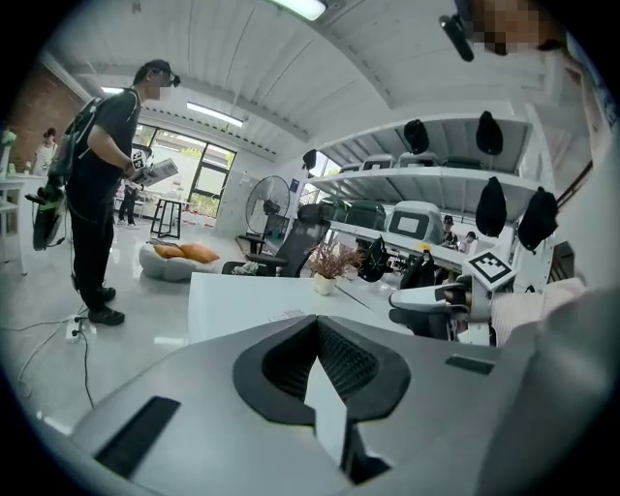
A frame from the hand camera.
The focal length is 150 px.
The surface at <374, 255> vs the surface at <209, 180>, which is nearer the lens?
=> The surface at <374, 255>
Report the point-to-point distance between the surface at <200, 238> and the surface at <209, 180>.
=> Roughly 1.92 m
Let me know the depth of the surface at <232, 127>.
=> Roughly 2.78 m
I need to know which is nearer the camera, the surface at <258, 144> or the surface at <200, 238>.
=> The surface at <200, 238>
Roughly how far is the surface at <240, 249> from the surface at <214, 325> in the actual scene?
=> Roughly 3.05 m
Does the camera see the surface at <214, 325> from a shorter distance than the surface at <240, 249>? Yes or no?
=> Yes
